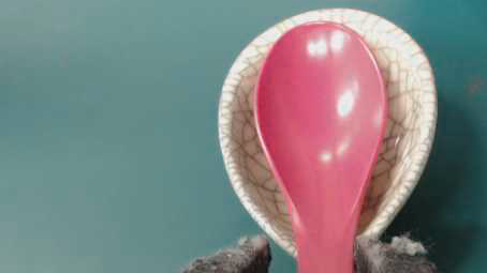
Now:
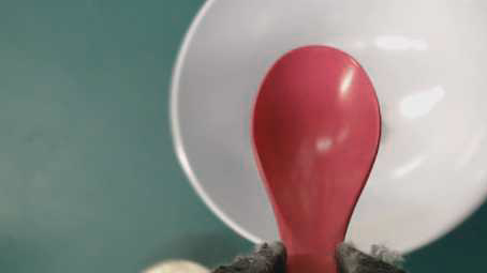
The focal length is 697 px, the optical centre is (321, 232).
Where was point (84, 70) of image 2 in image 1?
out of view
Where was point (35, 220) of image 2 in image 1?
[111, 22]
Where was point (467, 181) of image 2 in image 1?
out of view
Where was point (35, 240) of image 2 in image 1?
[107, 42]
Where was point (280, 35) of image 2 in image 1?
out of view
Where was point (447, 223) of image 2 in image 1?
out of view
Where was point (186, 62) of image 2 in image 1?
out of view
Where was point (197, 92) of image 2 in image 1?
out of view
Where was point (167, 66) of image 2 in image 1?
out of view
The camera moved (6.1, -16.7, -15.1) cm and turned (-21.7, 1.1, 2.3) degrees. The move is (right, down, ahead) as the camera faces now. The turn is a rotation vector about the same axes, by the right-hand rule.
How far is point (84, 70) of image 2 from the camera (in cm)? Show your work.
In image 1: out of view, so can't triangulate
Estimated depth ~ 38.8 cm
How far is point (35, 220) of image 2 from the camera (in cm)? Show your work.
In image 1: (111, 22)
Lens distortion: small
Without the rotation = (111, 22) rotated by (21.7, -1.1, -2.3) degrees = (32, -313)
Disparity in y = -313 - 220 = -533 px
Pixels from centre = -313 - 232 = -545 px
Depth = (focal length * move down - pixels from centre * move ahead) / disparity = (697 * (-16.7) - (-545) * (-15.1)) / (-533) = (-11639.9 - 8229.5) / (-533) = -19869.4 / (-533) = 37.3 cm
